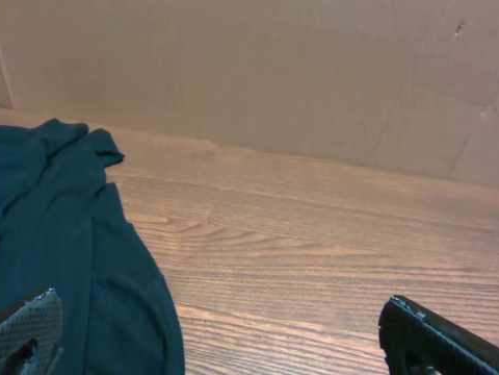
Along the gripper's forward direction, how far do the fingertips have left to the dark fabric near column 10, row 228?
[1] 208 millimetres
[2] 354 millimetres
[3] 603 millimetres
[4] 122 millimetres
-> [1]
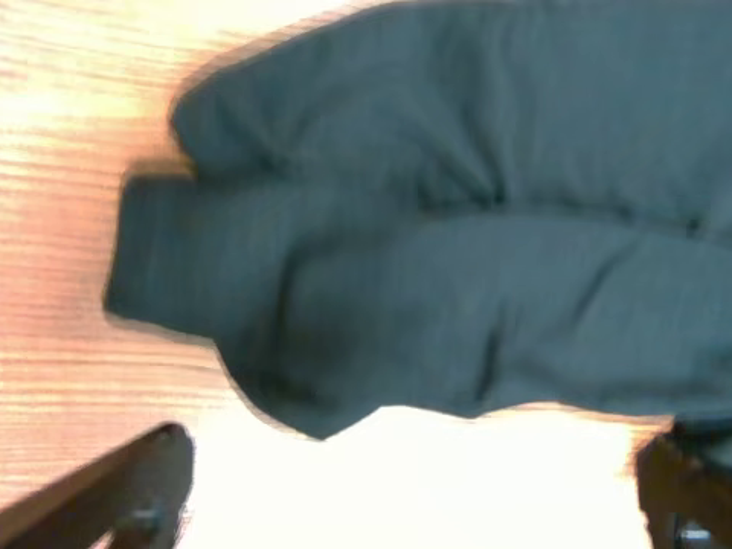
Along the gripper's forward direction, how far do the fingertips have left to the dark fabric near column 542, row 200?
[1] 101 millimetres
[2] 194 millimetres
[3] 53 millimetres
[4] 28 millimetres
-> [2]
